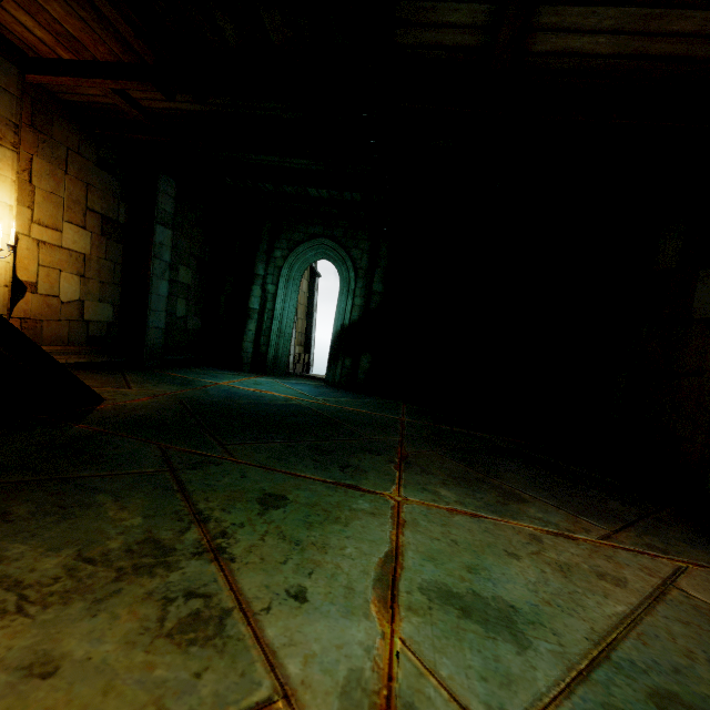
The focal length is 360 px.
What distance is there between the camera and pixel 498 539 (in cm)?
308

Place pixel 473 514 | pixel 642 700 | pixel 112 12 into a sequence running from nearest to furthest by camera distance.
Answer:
pixel 642 700 < pixel 473 514 < pixel 112 12

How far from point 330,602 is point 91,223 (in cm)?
870

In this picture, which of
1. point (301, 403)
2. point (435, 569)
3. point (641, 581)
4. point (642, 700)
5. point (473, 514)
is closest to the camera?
point (642, 700)

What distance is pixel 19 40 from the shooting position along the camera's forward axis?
206 inches

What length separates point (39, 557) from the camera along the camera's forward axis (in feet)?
6.59

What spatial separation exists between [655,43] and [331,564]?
5.82 m

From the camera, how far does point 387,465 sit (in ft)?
14.8

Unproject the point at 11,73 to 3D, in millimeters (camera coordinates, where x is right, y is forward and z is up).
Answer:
(-5131, 5305, 4202)

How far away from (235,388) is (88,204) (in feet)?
15.9

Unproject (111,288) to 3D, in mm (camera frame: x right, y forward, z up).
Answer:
(-5536, 8070, 1501)

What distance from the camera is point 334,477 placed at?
3852 millimetres

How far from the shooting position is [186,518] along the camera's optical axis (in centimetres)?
262

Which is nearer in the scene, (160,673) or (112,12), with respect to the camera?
(160,673)

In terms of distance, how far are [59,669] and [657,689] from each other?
279cm

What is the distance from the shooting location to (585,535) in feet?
11.3

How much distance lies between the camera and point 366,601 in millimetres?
2082

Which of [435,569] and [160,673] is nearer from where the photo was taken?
[160,673]

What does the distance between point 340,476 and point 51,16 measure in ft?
22.9

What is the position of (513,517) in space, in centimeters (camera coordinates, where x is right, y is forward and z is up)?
(160, 358, -164)

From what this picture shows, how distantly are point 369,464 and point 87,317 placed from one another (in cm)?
696

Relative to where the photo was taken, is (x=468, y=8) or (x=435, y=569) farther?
(x=468, y=8)

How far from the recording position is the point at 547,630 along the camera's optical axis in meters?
2.09
